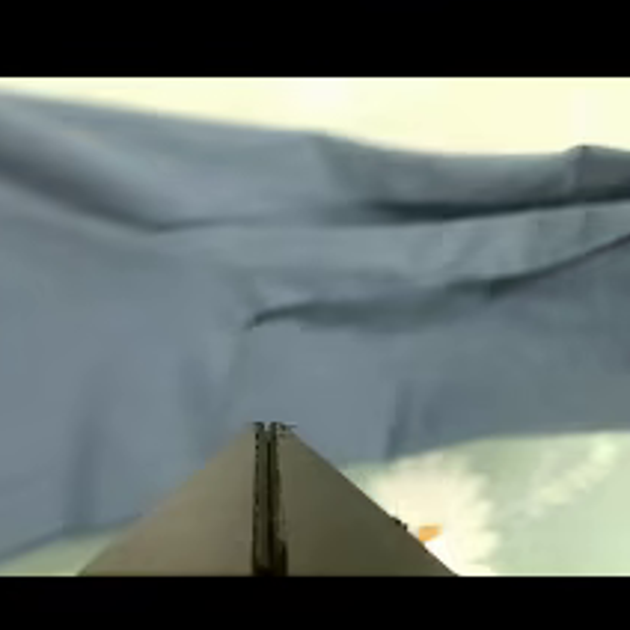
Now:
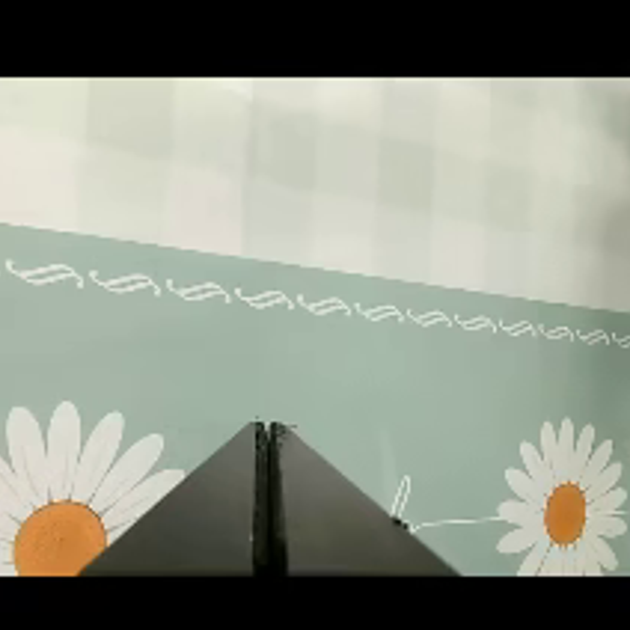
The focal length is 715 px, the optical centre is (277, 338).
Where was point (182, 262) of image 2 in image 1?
out of view
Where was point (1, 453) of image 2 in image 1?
out of view
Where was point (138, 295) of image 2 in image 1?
out of view
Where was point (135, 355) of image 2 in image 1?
out of view
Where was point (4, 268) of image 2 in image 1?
out of view
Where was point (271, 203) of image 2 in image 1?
out of view
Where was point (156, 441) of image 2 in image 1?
out of view
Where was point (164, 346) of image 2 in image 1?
out of view
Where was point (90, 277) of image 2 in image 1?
out of view
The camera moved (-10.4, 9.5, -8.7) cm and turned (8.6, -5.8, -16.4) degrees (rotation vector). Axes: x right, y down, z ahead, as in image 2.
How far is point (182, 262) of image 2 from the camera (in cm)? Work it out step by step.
Match in image 1: out of view, so can't triangulate
Estimated depth ≈ 32.6 cm
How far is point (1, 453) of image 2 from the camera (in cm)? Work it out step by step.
Match in image 1: out of view, so can't triangulate
Estimated depth ≈ 28.6 cm
